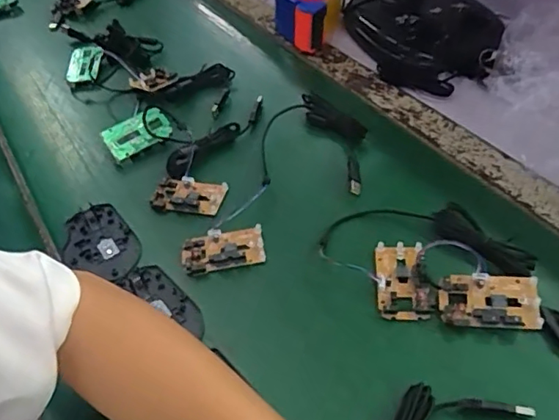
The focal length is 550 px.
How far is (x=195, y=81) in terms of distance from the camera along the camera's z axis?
765 mm

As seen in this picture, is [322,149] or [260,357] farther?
[322,149]

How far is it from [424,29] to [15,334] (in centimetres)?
63.2

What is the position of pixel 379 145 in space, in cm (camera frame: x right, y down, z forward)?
(11.6, -7.4, 63.7)

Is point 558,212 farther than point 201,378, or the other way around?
point 558,212

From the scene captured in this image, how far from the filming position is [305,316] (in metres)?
0.49

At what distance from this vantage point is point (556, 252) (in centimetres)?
49.8

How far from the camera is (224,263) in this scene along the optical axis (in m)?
0.53

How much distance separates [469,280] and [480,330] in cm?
4.2

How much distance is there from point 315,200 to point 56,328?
0.31 m

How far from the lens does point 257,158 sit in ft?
2.11

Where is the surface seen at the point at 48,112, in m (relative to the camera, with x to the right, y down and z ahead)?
(-0.330, -0.139, 0.785)

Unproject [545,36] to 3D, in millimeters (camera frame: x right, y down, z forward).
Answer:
(335, -219, 694)

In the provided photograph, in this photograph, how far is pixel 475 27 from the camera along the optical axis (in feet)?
2.42

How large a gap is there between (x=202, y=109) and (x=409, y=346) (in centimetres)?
43.6

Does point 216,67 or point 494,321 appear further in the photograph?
point 216,67

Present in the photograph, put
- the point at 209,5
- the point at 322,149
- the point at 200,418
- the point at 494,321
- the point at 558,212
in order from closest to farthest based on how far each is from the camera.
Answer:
the point at 200,418 → the point at 494,321 → the point at 558,212 → the point at 322,149 → the point at 209,5

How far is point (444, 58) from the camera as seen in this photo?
2.360ft

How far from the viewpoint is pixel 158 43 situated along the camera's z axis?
2.815 feet

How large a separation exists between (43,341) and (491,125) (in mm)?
529

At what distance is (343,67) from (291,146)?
18.8 centimetres

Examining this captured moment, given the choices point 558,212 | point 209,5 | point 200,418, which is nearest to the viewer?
point 200,418

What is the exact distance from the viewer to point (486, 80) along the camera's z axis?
2.264 feet
